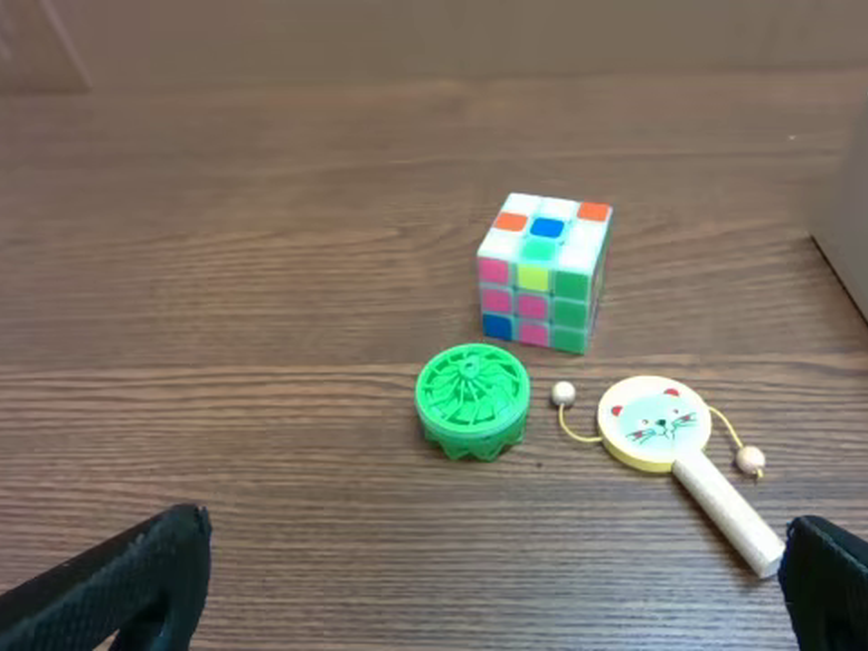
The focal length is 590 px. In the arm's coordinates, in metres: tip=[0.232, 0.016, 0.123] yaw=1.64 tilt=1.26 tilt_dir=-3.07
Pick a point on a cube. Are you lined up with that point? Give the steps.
Cube: at (543, 245)
Where the gripper would land if lowered straight down: below the image
Error right in the image ≈ 0.019 m
Error up in the image ≈ 0.185 m
Image right, in the arm's axes = (cos(yaw), sin(yaw)) = (cos(1.64), sin(1.64)) = (-0.069, 0.998)
Image up, in the arm's axes = (-sin(yaw), cos(yaw)) = (-0.998, -0.069)
Move = error right × image right + error up × image up = 0.019 × (-0.069, 0.998) + 0.185 × (-0.998, -0.069) = (-0.186, 0.006) m
Target = tip + move = (0.232, 0.016) + (-0.186, 0.006) = (0.046, 0.022) m
Length of the move = √((-0.186)² + 0.006²) = 0.186 m
Lined up (within 0.02 m)? 0.186 ≥ 0.02, so no
